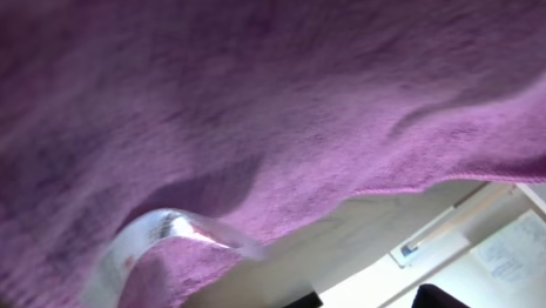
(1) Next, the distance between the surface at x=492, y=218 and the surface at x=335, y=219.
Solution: About 3.295 m
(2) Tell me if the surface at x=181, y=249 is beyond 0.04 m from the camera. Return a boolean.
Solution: True
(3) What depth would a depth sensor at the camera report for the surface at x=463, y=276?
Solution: About 2.928 m
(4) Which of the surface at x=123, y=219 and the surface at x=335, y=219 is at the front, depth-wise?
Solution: The surface at x=123, y=219
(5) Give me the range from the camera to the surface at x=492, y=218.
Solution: About 2.984 m
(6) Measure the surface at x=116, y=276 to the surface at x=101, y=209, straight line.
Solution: About 0.023 m
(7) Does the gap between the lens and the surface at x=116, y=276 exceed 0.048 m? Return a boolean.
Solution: True
